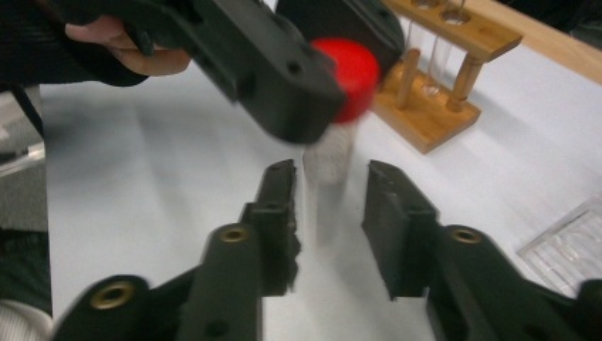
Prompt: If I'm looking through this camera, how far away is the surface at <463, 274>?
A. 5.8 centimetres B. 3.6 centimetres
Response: A.

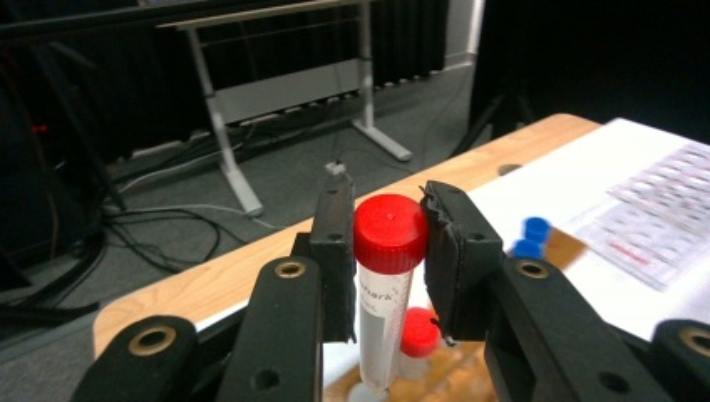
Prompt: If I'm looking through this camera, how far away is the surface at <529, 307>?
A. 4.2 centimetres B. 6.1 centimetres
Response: B.

